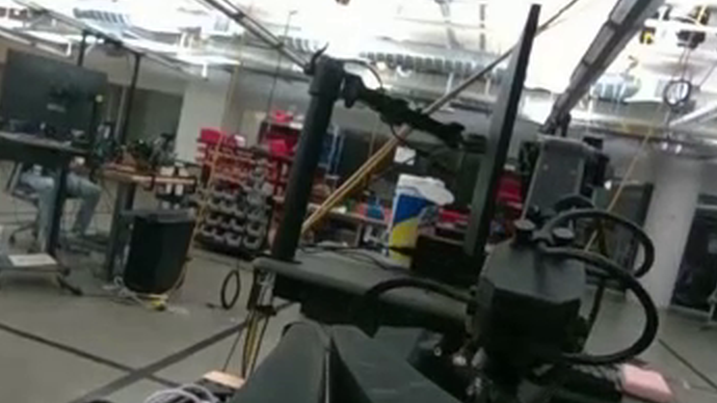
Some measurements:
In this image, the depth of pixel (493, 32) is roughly 5.06m.
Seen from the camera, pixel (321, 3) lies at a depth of 4.99m.
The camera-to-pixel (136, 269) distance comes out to 3.77m.
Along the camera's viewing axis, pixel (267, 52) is 5.07m out.
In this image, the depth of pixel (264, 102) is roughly 5.07m.
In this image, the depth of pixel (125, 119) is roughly 5.08m.
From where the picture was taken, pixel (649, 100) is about 5.09m away.
